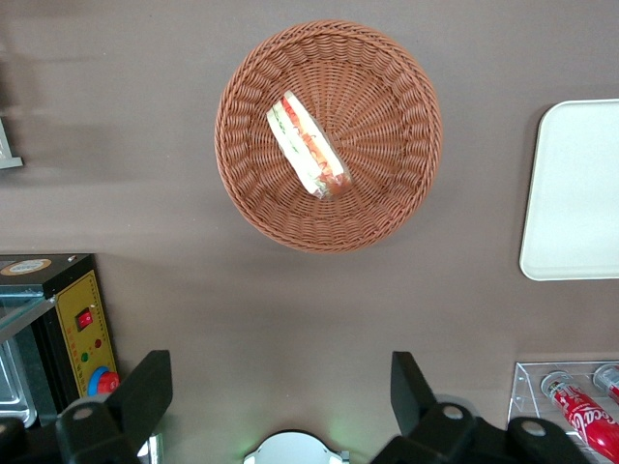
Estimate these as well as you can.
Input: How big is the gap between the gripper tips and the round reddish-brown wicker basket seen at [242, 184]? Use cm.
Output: Something like 38.4 centimetres.
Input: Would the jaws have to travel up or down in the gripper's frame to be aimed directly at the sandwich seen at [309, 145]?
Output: Move up.
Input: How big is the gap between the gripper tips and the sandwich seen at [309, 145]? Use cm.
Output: Something like 32.5 centimetres.
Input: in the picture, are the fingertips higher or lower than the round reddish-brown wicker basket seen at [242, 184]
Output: The fingertips are lower in the picture.
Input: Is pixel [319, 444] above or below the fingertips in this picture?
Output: In the picture, pixel [319, 444] is below the fingertips.
